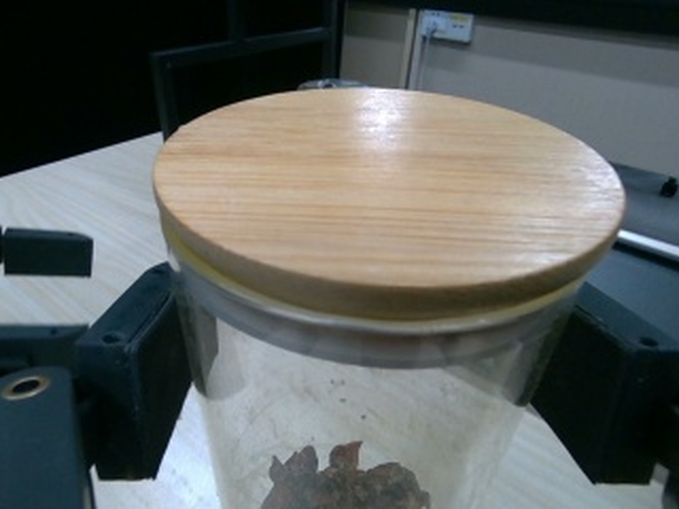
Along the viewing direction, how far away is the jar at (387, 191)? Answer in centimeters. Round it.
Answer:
~6 cm
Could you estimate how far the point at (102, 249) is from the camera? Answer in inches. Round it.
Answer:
~14 in
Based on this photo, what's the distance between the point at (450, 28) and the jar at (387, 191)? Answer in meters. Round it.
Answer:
~1.68 m
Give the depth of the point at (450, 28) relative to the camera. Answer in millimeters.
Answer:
~1525 mm
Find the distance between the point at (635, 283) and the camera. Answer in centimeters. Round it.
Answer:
~34 cm
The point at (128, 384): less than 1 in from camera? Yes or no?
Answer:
no
